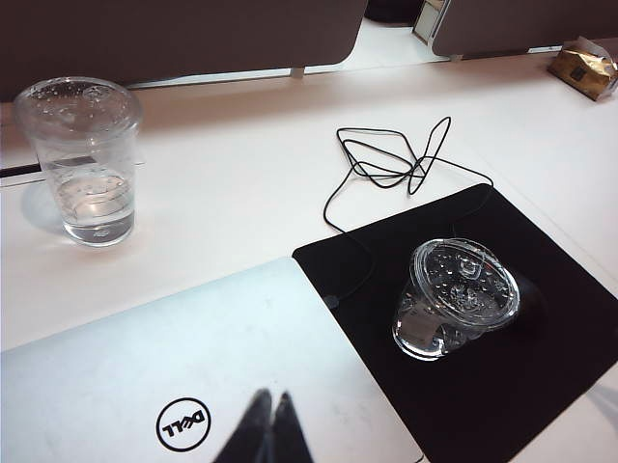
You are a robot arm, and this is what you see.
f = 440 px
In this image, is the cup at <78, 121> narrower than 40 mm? No.
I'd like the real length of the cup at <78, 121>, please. 154 mm.
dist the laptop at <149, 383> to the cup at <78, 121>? 219 mm.
